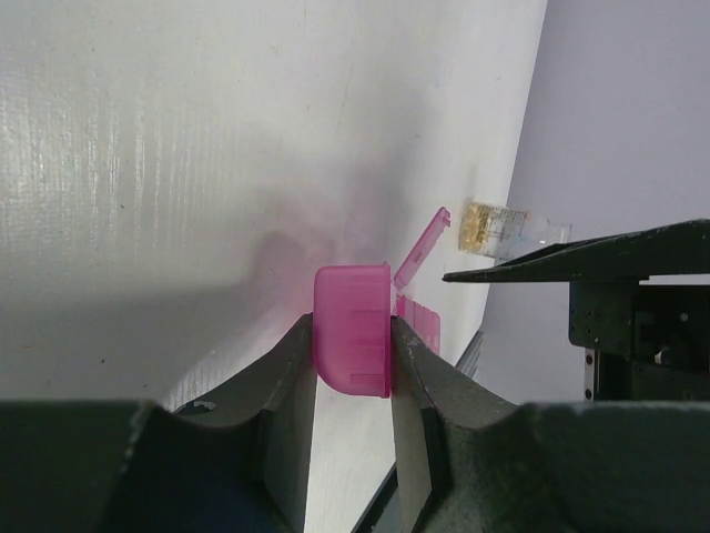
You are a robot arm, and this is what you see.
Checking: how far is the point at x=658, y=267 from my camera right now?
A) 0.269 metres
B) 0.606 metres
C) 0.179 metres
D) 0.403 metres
C)
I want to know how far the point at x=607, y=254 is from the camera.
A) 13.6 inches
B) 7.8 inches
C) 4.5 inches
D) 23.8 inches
B)
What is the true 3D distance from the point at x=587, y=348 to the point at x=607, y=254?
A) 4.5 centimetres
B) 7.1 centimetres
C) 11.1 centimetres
B)
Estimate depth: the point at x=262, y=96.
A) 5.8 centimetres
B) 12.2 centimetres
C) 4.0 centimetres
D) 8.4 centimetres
B)
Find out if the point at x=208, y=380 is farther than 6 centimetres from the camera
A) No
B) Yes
B)
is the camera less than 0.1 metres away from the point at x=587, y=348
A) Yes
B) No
B)
